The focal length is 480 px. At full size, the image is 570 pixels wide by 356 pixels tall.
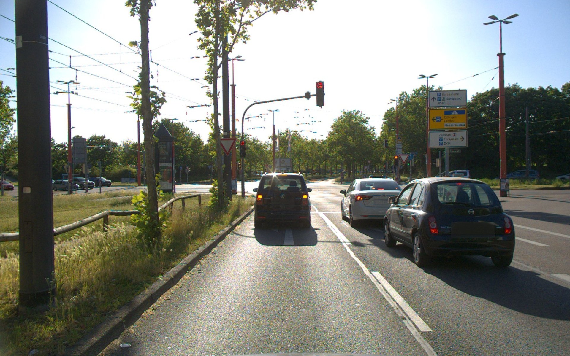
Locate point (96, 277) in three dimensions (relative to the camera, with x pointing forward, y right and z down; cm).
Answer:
(595, -239, 121)

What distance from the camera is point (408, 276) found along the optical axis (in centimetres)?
744

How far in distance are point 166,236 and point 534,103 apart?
2794 inches

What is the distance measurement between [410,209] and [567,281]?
2.98m

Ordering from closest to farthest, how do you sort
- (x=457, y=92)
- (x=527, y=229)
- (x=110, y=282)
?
(x=110, y=282)
(x=527, y=229)
(x=457, y=92)

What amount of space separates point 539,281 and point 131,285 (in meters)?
5.90

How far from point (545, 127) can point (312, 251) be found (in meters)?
67.5

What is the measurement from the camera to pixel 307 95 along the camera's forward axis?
76.1 feet

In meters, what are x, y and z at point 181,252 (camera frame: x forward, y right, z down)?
(8.73, -1.98, 1.34)

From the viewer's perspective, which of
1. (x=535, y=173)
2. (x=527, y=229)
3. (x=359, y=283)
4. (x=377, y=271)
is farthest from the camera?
(x=535, y=173)

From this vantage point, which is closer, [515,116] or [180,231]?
[180,231]

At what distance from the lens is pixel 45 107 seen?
496 centimetres

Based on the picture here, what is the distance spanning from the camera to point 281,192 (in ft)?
46.4

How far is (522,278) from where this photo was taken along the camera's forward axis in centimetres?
738

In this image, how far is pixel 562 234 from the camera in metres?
12.8

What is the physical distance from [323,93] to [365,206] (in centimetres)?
990

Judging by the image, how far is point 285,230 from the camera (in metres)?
13.7

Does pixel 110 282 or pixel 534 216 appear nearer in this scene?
pixel 110 282

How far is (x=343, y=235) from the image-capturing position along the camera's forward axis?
12534mm

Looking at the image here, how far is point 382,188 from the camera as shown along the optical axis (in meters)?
14.8

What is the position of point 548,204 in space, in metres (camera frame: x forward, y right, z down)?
(25.06, 13.53, 1.46)

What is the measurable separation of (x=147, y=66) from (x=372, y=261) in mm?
5616

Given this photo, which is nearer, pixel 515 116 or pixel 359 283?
pixel 359 283
